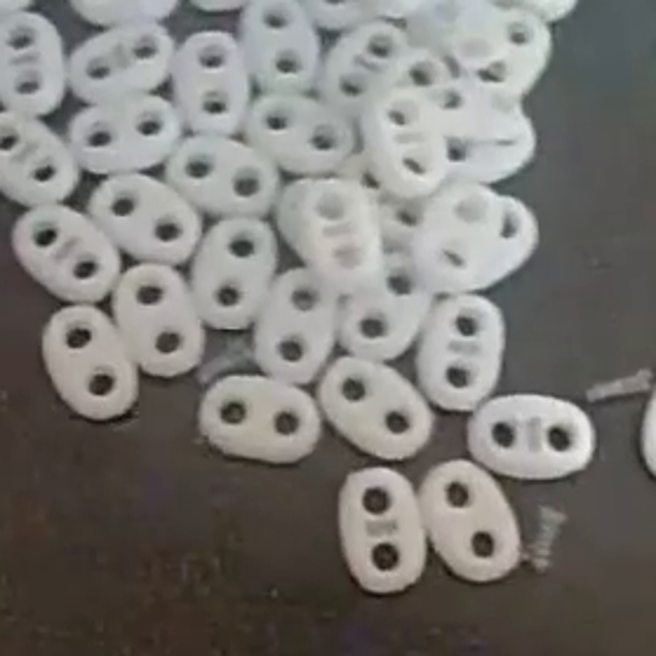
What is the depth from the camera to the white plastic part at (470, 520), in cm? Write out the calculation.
Opposite edges: (469, 461), (469, 581)
Physical size parallel to the image plane ≈ 2.2 cm
Size in the image = 581 − 461 = 120 px
Focal length ≈ 1370 px
Depth = focal length × physical size / size in the image = 1370 × 2.2 / 120 = 25.1 cm
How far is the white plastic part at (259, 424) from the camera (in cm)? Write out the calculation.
Opposite edges: (197, 421), (322, 421)
Physical size parallel to the image plane ≈ 2.3 cm
Size in the image = 322 − 197 = 125 px
Depth = focal length × physical size / size in the image = 1370 × 2.3 / 125 = 25.2 cm
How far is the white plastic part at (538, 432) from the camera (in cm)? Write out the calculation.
Opposite edges: (466, 437), (596, 437)
Physical size parallel to the image plane ≈ 2.4 cm
Size in the image = 596 − 466 = 130 px
Depth = focal length × physical size / size in the image = 1370 × 2.4 / 130 = 25.3 cm
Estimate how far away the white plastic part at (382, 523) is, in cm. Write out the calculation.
Opposite edges: (382, 467), (382, 594)
Physical size parallel to the image plane ≈ 2.3 cm
Size in the image = 594 − 467 = 127 px
Depth = focal length × physical size / size in the image = 1370 × 2.3 / 127 = 24.8 cm
